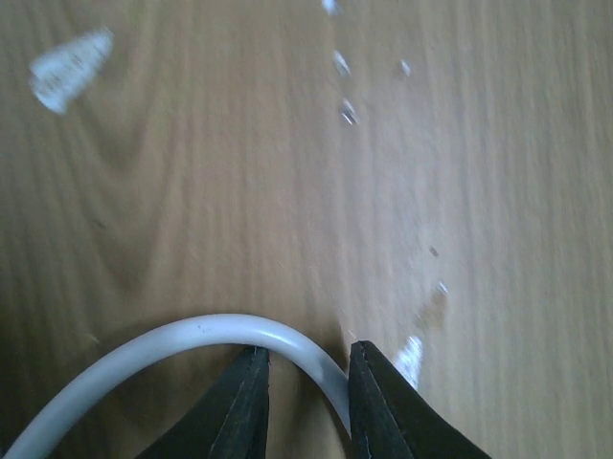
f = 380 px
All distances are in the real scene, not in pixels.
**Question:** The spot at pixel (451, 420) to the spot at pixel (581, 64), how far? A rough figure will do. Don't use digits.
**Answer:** One hundred twelve millimetres.

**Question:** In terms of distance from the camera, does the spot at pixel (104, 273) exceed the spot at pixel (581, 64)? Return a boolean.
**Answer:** False

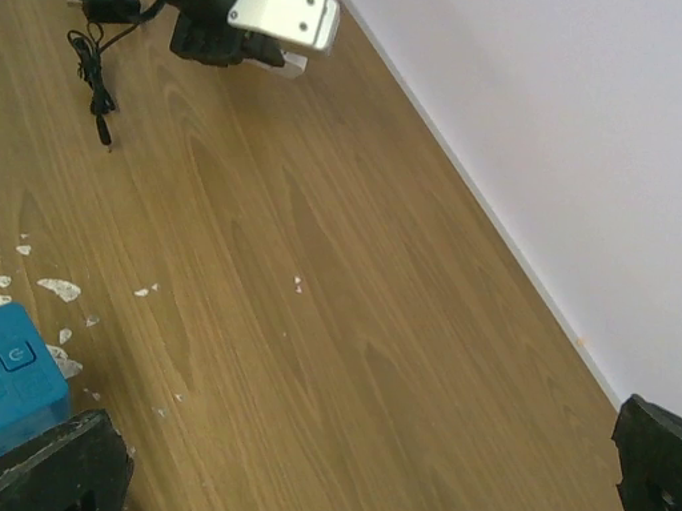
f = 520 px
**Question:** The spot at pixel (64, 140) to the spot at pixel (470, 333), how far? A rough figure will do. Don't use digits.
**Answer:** Three hundred ninety-two millimetres.

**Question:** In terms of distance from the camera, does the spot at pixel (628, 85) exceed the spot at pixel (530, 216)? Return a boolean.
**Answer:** False

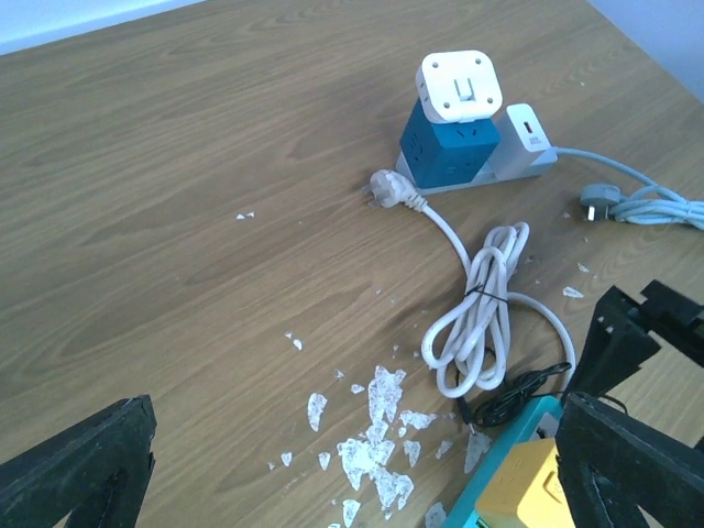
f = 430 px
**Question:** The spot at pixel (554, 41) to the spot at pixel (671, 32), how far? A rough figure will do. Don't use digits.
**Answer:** One hundred ninety-two millimetres.

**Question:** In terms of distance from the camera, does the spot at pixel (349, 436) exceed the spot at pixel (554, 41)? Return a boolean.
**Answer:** False

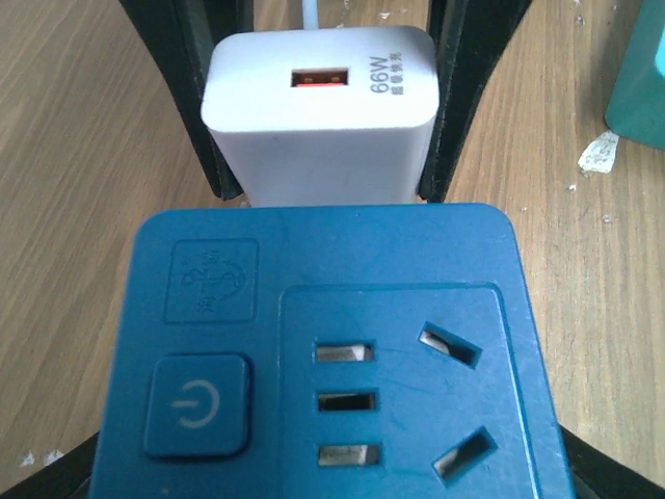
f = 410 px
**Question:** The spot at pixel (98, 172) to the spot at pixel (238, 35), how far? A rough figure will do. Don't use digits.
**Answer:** One hundred twenty-one millimetres.

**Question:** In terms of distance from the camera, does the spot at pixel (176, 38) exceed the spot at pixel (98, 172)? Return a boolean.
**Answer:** False

